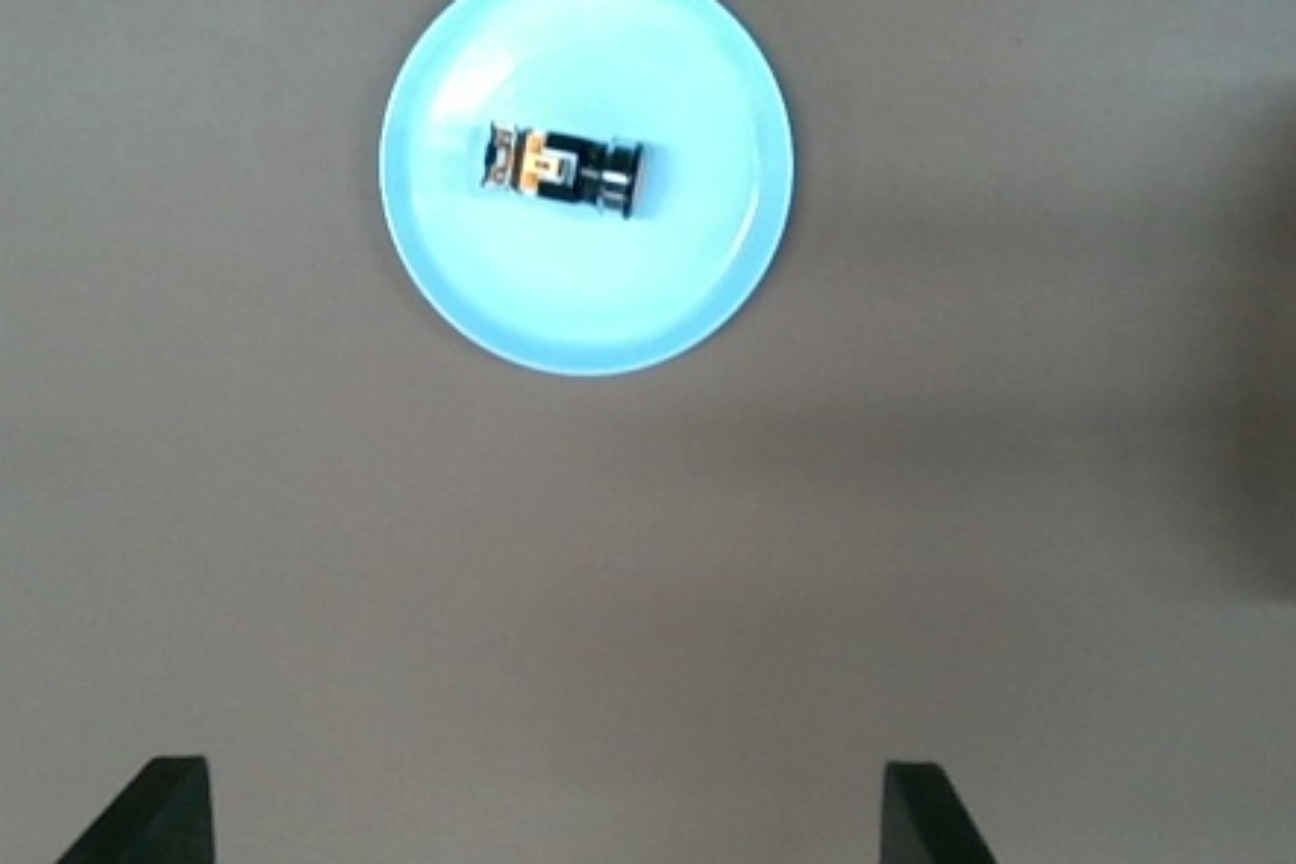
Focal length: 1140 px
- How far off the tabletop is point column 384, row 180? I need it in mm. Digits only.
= 22
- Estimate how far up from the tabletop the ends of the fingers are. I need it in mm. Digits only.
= 394
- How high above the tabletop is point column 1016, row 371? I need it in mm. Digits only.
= 0
